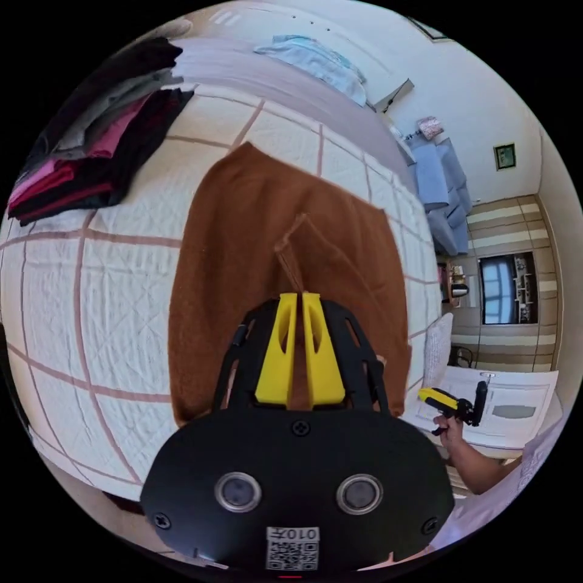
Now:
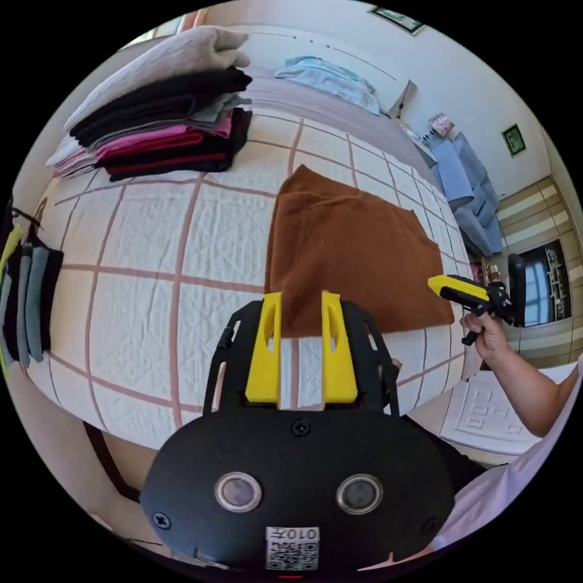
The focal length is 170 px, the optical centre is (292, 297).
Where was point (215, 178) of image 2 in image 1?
[104, 222]
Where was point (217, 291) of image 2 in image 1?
[131, 403]
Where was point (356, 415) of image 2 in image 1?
on the gripper
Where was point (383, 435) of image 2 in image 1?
on the gripper
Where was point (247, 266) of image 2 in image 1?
[154, 373]
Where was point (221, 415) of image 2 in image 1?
on the gripper
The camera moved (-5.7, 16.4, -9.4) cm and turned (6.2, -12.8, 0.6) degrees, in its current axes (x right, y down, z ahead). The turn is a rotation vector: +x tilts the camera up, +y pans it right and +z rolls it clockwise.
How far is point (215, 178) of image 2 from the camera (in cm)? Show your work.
Match in image 1: (104, 222)
Lens distortion: too large to triangulate
Depth by eye ≈ 28.0 cm
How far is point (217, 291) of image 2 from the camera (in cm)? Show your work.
Match in image 1: (131, 403)
Lens distortion: too large to triangulate
Depth by eye ≈ 25.3 cm
